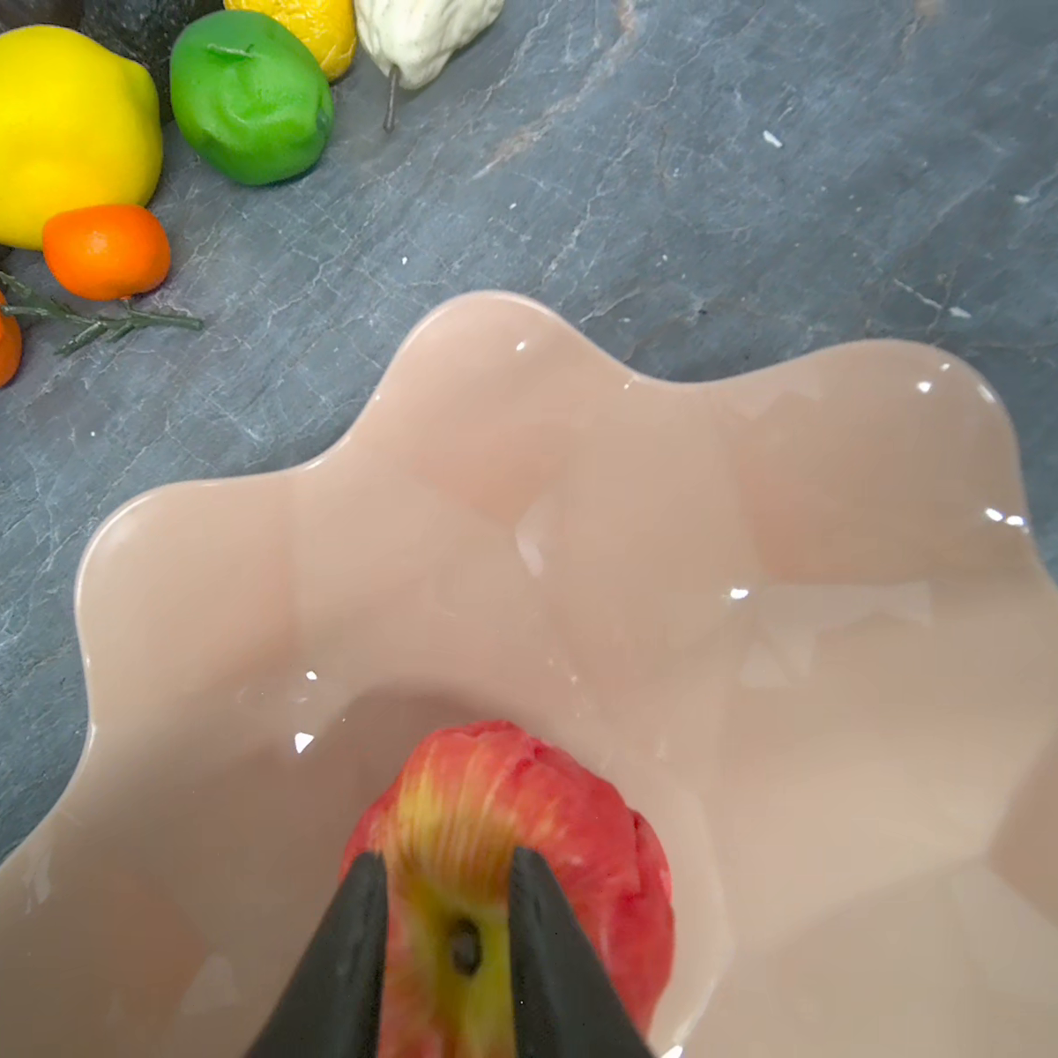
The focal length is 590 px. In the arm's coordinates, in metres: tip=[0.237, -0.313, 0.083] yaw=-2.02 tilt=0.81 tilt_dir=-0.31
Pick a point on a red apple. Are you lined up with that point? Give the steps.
Red apple: pixel (571, 805)
Where the gripper would land if it went straight down: (450, 874)
Offset right in the picture ≈ 0.021 m
Offset up in the picture ≈ 0.010 m
Picture right, in the arm's axes = (cos(yaw), sin(yaw)) = (cos(-2.02), sin(-2.02)) = (-0.434, -0.901)
Picture up, in the arm's axes = (-sin(yaw), cos(yaw)) = (0.901, -0.434)
Move = offset right * picture right + offset up * picture up = 0.021 * (-0.434, -0.901) + 0.010 * (0.901, -0.434) = (0.000, -0.023) m
Target = tip + move = (0.237, -0.313) + (0.000, -0.023) = (0.237, -0.336) m
Length of the move = sqrt(0.000^2 + (-0.023)^2) = 0.023 m
Lined up (within 0.02 m)? 0.023 >= 0.02, so no
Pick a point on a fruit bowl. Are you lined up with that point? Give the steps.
Fruit bowl: pixel (800, 549)
Where the gripper would land if it went straight down: (450, 874)
Offset right in the picture ≈ 0.080 m
Offset up in the picture ≈ 0.061 m
Picture right, in the arm's axes = (cos(yaw), sin(yaw)) = (cos(-2.02), sin(-2.02)) = (-0.434, -0.901)
Picture up, in the arm's axes = (-sin(yaw), cos(yaw)) = (0.901, -0.434)
Move = offset right * picture right + offset up * picture up = 0.080 * (-0.434, -0.901) + 0.061 * (0.901, -0.434) = (0.020, -0.099) m
Target = tip + move = (0.237, -0.313) + (0.020, -0.099) = (0.257, -0.412) m
Length of the move = sqrt(0.020^2 + (-0.099)^2) = 0.101 m
Lined up (within 0.02 m)? 0.101 >= 0.02, so no
